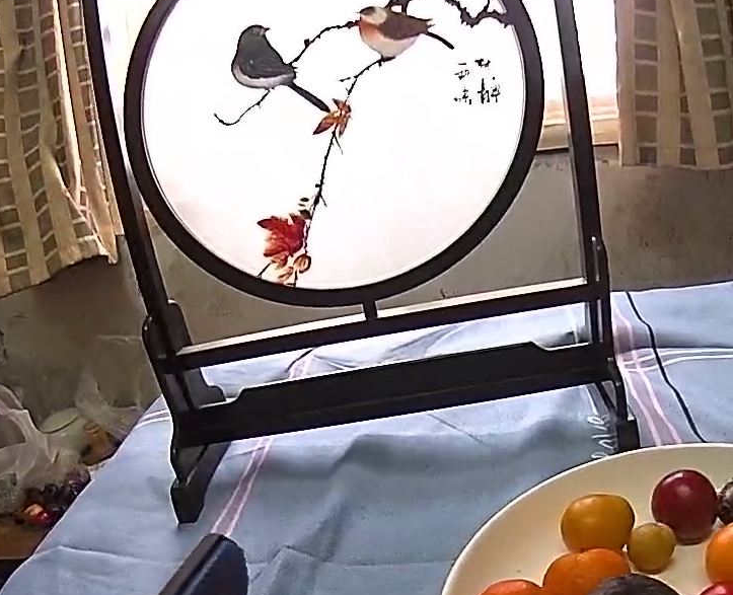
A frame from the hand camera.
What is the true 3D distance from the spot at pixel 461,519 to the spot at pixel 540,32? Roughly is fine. Best guess: 0.34 m.
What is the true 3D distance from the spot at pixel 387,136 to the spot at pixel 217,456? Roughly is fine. Best guess: 0.30 m.
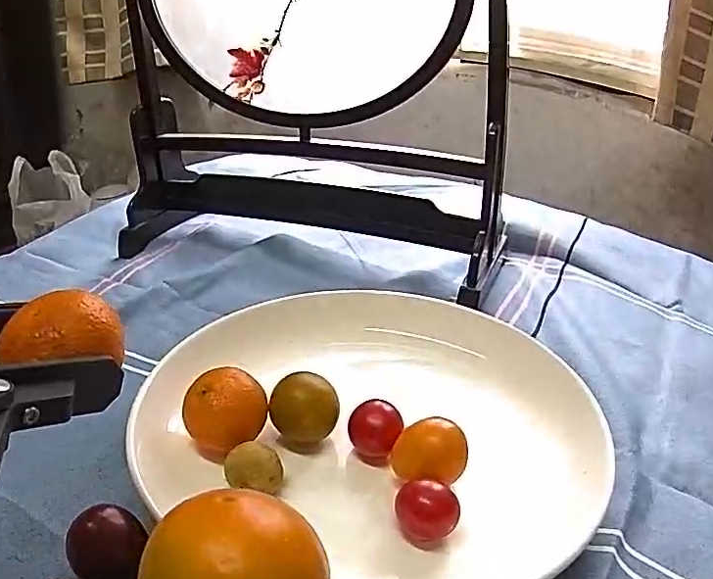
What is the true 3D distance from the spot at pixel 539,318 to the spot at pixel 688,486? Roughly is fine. Best guess: 0.19 m.
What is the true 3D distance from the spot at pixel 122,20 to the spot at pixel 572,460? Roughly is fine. Best guess: 1.27 m.
